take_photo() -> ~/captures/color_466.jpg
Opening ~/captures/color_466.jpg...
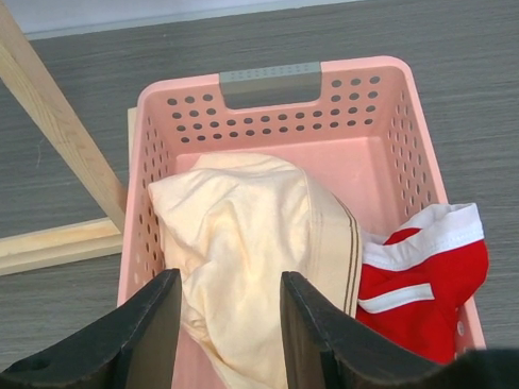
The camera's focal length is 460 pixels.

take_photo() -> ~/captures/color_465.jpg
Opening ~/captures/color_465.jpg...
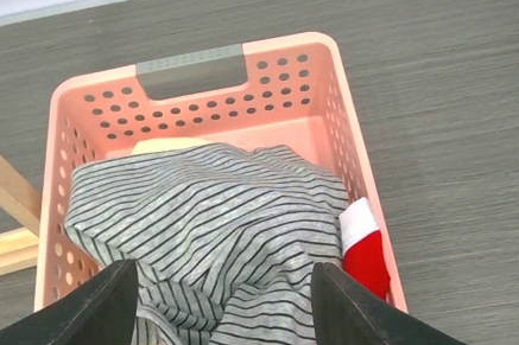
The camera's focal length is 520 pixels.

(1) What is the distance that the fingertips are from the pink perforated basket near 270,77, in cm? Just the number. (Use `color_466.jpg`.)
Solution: 24.8
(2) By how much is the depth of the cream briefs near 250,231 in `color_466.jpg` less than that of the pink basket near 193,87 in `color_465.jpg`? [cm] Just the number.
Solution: 9.8
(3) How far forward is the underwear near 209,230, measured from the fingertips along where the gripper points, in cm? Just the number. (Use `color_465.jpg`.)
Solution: 9.1
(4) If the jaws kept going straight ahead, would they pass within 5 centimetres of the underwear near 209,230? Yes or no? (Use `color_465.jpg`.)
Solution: no
